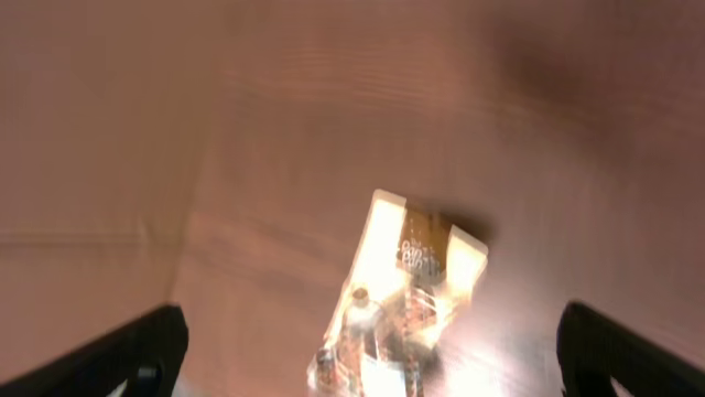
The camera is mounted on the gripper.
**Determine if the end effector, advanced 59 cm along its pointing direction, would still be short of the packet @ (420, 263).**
no

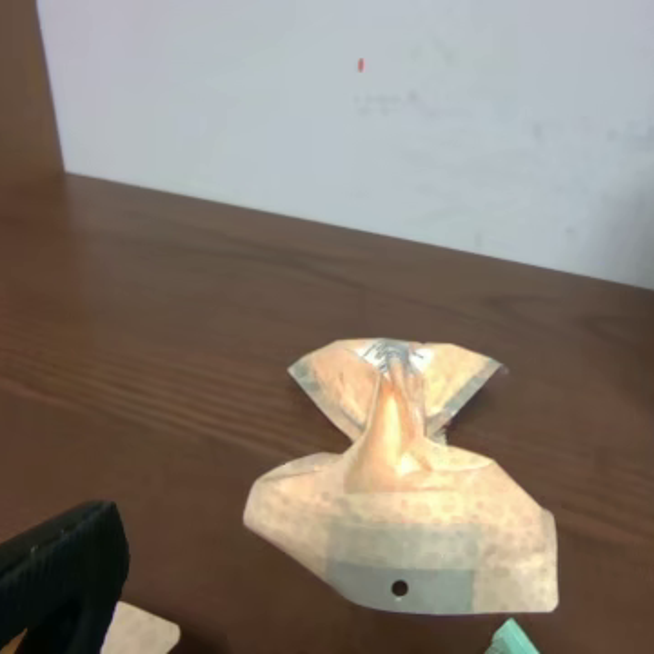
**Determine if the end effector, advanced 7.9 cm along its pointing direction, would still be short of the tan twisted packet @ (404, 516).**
yes

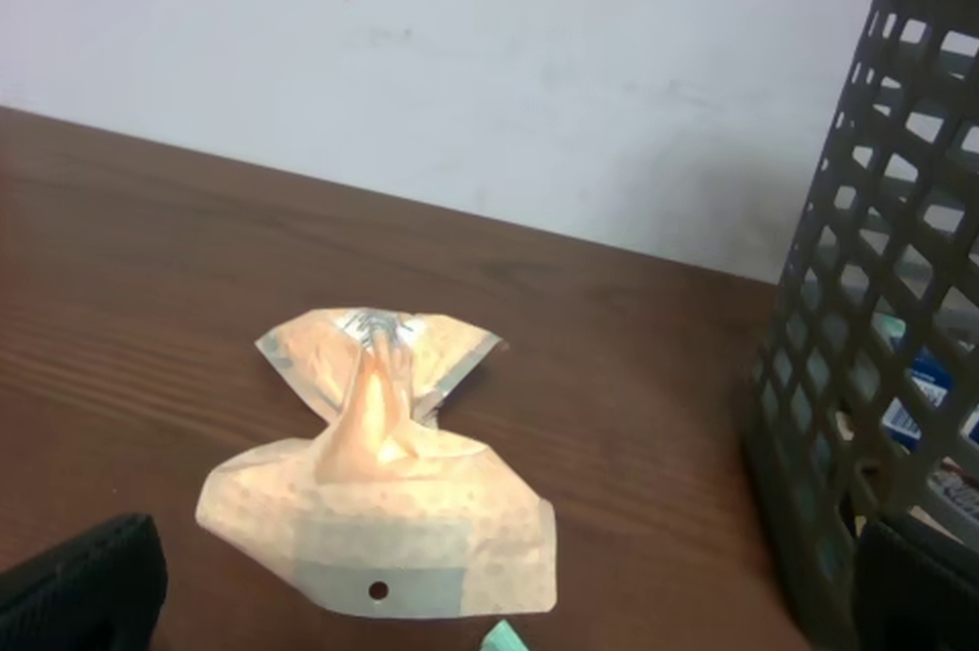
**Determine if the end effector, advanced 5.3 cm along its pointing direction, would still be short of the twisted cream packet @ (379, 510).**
yes

